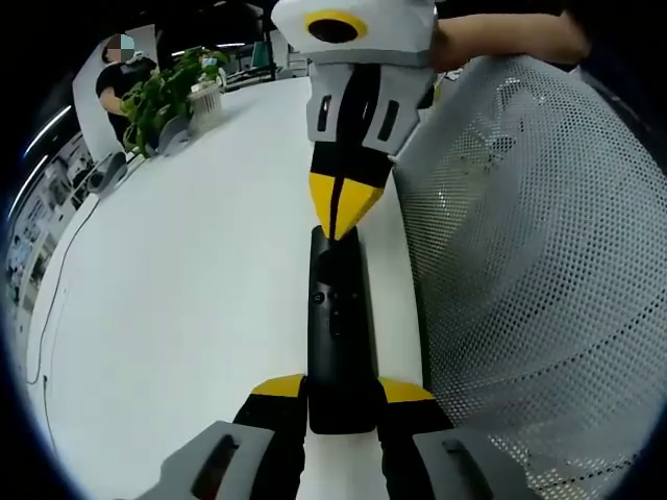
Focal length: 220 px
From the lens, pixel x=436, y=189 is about eighteen centimetres away.
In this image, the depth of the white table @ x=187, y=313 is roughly fifteen centimetres.
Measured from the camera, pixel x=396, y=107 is ten centimetres away.
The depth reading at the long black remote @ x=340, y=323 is thirteen centimetres.
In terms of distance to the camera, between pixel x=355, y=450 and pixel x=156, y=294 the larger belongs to pixel x=156, y=294.
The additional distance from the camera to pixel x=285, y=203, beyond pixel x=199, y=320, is seven centimetres.
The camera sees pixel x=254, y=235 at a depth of nineteen centimetres.
